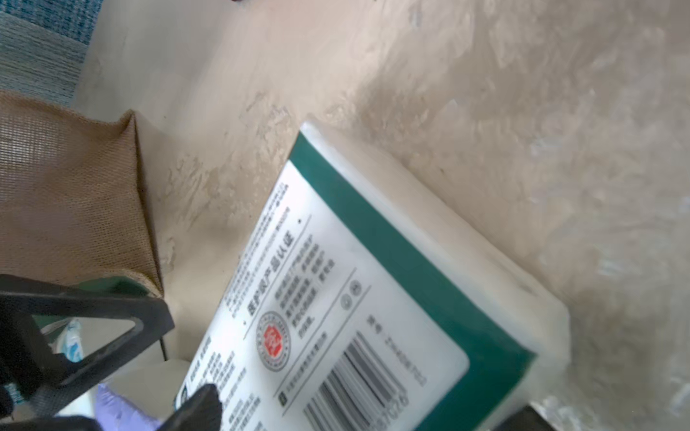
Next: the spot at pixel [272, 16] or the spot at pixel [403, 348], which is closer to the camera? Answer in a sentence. The nearer one is the spot at pixel [403, 348].
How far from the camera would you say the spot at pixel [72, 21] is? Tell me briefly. 45 cm.
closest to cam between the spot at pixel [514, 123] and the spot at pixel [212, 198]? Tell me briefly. The spot at pixel [514, 123], by the look of it.
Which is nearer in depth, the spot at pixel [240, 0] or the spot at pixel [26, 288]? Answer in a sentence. It looks like the spot at pixel [26, 288] is nearer.
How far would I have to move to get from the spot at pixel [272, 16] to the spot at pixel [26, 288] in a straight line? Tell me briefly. About 19 cm, straight-line.
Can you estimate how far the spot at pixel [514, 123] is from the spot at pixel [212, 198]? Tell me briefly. Estimated: 20 cm.
